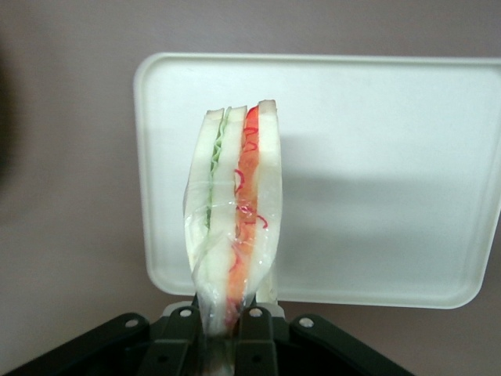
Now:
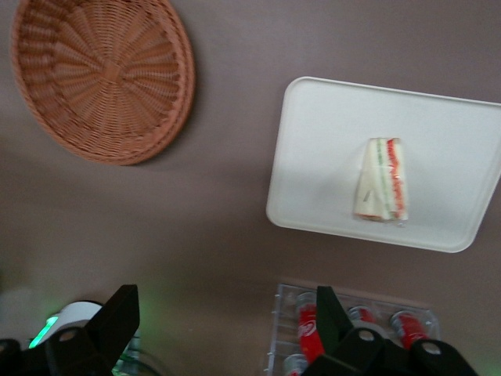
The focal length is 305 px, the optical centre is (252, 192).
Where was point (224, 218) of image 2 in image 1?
[93, 288]
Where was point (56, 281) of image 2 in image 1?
out of view
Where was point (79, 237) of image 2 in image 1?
out of view
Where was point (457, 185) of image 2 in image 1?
[440, 201]
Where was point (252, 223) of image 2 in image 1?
[136, 292]
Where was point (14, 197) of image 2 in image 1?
out of view
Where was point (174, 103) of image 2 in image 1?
out of view
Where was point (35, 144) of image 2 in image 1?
out of view
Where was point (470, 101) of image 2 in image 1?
[436, 64]
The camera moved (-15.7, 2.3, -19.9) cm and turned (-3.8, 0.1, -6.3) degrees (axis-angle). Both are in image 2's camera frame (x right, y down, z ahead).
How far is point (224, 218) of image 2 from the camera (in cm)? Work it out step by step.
Same point in image 1: (93, 288)
Lens distortion: small
Corrected for the turn = (93, 288) rotated by (3.8, -0.1, 6.3) degrees = (87, 249)
Disparity in x = 87 - 224 = -137 px
Pixels from centre = 87 - 252 = -165 px
Depth = (focal length * move right - pixels from centre * move ahead) / disparity = (305 * (-15.7) - (-165) * (-19.9)) / (-137) = (-4788.5 - 3283.5) / (-137) = -8072 / (-137) = 58.9 cm
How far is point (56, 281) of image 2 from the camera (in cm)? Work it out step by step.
Same point in image 1: out of view, so can't triangulate
Depth by eye: about 66.8 cm
